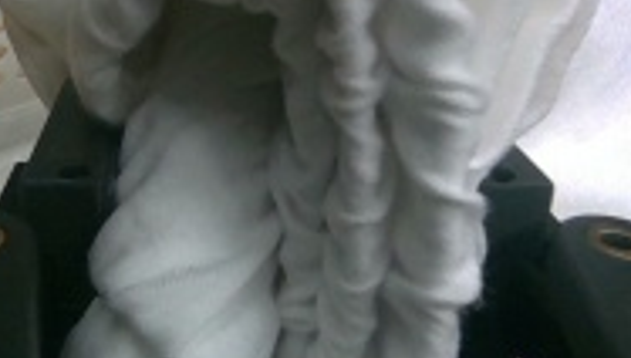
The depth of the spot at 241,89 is 0.080 metres.
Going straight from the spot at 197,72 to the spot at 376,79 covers 0.025 metres.
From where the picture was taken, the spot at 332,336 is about 0.074 metres away.
